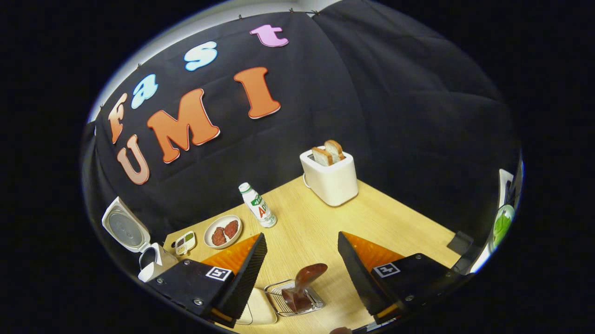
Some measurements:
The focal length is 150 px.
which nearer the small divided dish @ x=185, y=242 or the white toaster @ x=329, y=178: the white toaster
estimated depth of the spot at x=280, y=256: 33.9 cm
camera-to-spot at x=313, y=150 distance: 47.8 cm
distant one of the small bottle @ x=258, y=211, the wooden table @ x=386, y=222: the small bottle
